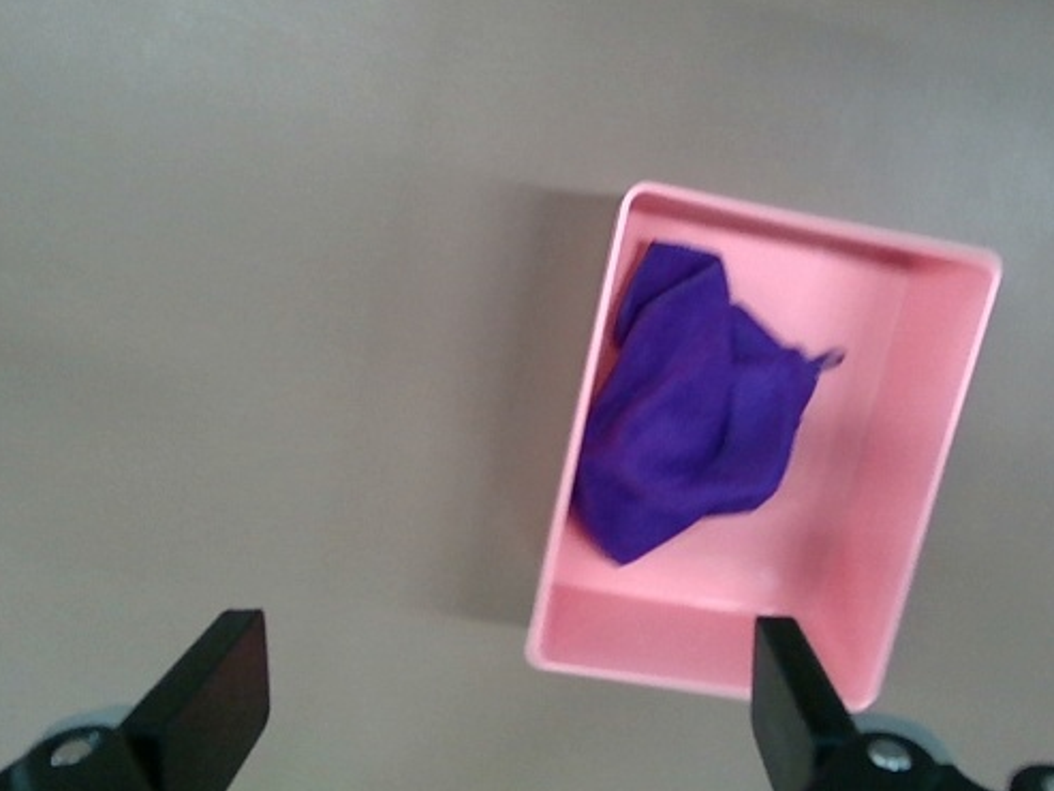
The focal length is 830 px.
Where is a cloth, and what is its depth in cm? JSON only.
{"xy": [687, 402], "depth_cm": 58.5}
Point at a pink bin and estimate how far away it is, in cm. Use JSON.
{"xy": [922, 458], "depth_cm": 56.7}
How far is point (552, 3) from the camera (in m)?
0.562
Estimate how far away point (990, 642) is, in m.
0.673
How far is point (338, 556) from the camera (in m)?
0.627
